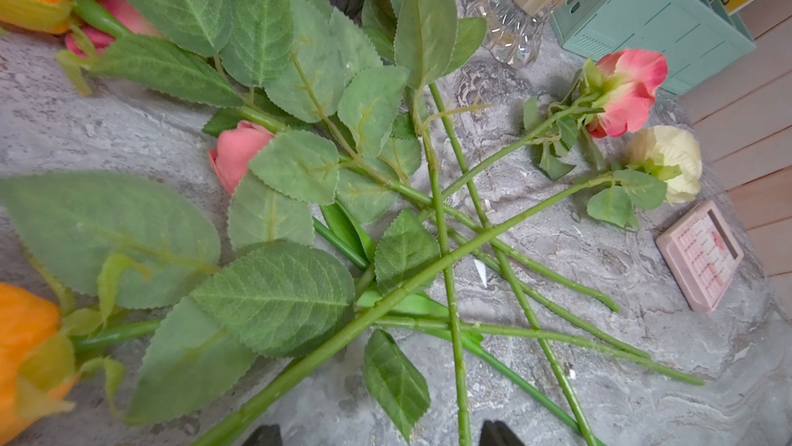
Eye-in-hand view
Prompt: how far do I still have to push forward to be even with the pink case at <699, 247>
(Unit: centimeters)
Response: 23.4 centimeters

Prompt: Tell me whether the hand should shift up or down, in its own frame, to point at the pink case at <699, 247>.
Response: Down

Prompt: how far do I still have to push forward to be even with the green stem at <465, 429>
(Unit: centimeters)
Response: 3.0 centimeters

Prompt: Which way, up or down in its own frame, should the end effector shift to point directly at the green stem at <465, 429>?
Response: Down

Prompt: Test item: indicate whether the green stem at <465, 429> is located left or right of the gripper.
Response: Right

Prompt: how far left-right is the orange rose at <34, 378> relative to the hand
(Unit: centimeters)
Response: Left 8.2 centimeters

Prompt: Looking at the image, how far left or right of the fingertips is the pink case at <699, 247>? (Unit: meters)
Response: Right 0.334 meters

